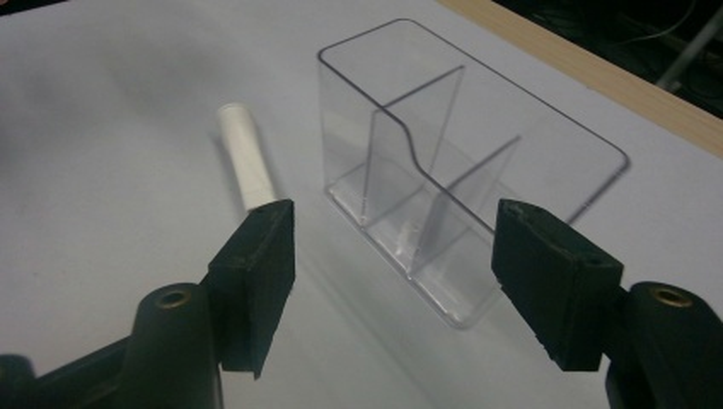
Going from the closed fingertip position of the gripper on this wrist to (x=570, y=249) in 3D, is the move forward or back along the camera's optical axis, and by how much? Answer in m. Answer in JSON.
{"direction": "back", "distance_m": 0.039}

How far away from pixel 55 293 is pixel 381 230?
18.0 cm

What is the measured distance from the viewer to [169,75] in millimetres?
311

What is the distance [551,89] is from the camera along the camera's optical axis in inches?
12.86

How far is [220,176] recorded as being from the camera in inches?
9.93

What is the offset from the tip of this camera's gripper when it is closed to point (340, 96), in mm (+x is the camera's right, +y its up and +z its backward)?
(-18, 57, -52)

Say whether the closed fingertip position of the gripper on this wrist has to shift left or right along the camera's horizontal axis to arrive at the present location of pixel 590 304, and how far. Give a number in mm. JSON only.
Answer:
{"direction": "right", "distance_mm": 34}

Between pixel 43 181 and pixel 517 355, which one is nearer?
pixel 517 355

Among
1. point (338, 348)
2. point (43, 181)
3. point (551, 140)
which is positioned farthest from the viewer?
point (43, 181)

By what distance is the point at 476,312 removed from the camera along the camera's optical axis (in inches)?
7.41

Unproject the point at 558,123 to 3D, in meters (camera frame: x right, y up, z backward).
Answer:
(0.082, 0.034, -0.151)

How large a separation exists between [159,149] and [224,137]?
5.2 centimetres

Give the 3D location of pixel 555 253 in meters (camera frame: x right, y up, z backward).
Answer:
(0.039, -0.010, -0.074)

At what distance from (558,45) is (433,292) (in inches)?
13.92

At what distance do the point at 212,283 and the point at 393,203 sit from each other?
0.384 ft

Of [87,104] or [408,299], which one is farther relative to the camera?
[87,104]

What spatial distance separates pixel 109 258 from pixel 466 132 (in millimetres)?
212

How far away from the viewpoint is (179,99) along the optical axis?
29.4cm

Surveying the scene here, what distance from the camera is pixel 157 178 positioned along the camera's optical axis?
248 millimetres

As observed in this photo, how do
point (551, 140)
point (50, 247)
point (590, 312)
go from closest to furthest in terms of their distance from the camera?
point (590, 312)
point (551, 140)
point (50, 247)

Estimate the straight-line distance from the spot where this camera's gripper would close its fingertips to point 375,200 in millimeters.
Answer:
78

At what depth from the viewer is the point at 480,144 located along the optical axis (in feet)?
0.618

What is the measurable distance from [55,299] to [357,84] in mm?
197

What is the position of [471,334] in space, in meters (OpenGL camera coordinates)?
(0.061, -0.070, -0.200)

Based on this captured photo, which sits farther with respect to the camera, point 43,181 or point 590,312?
point 43,181

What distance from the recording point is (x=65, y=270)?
206 mm

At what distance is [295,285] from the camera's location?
0.689ft
